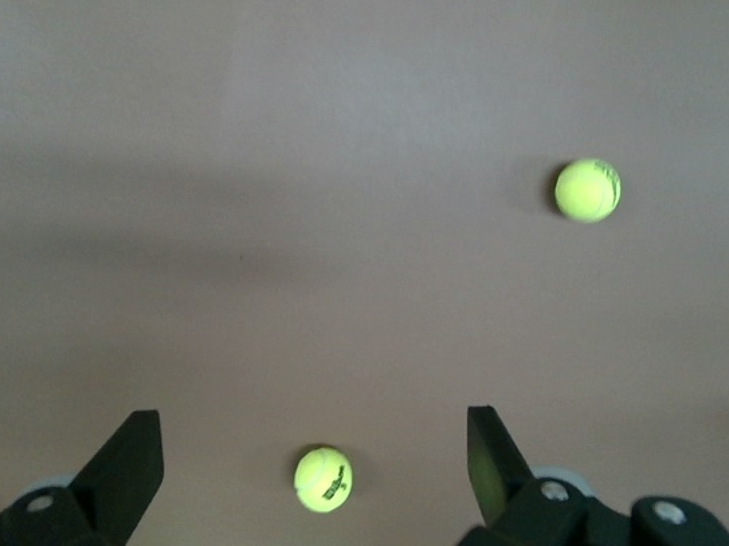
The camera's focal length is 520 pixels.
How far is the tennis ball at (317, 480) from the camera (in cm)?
60.1
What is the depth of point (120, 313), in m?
0.598
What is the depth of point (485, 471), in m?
0.134
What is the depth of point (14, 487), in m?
0.625
